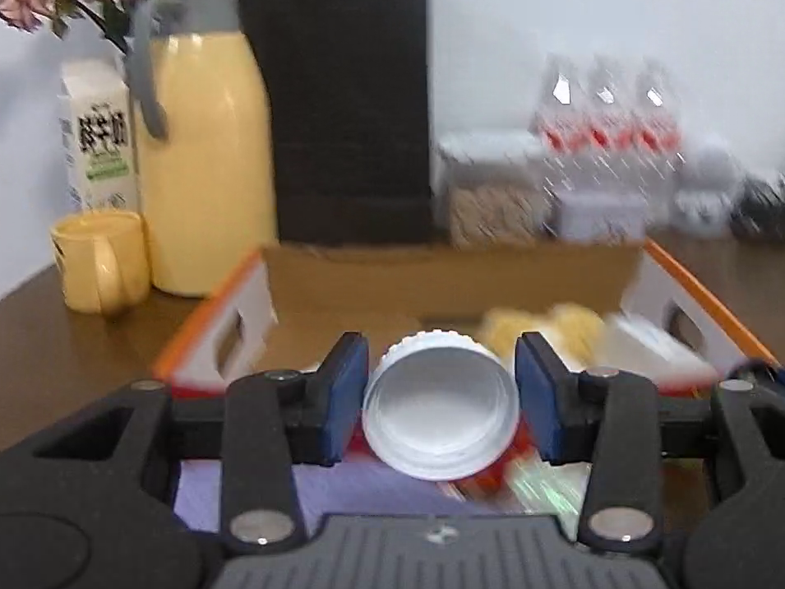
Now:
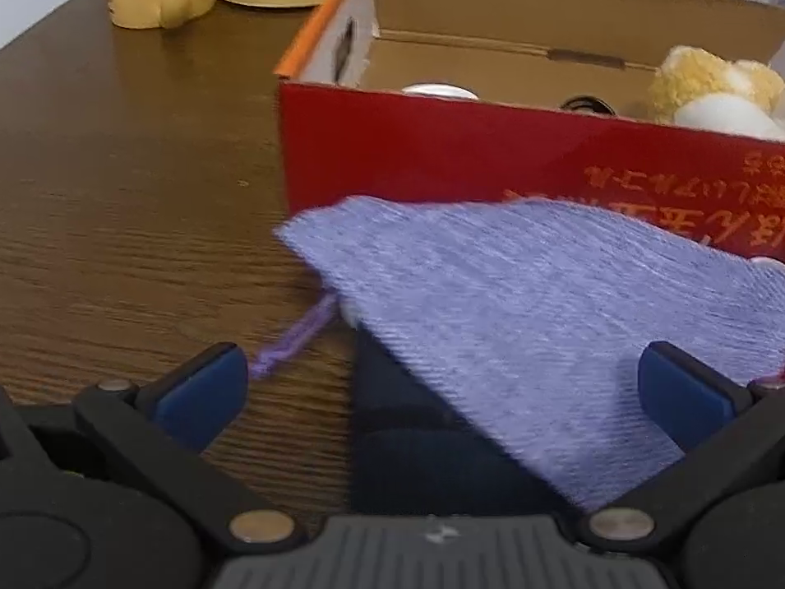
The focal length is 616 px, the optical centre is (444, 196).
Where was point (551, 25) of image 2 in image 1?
[419, 297]
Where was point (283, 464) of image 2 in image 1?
out of view
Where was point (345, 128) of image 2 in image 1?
hidden
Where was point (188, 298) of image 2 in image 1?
hidden
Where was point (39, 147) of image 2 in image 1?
[4, 409]
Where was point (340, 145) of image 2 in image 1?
hidden
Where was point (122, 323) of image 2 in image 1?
hidden
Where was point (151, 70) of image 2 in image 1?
[93, 351]
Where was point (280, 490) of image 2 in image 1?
out of view
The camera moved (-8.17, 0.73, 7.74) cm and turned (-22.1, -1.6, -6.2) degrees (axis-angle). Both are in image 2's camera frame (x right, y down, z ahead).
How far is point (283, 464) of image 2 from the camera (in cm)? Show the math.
In image 1: out of view, so can't triangulate
Depth ≈ 17.2 cm
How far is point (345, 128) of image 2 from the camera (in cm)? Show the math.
In image 1: hidden, so can't triangulate
Depth ≈ 22.3 cm
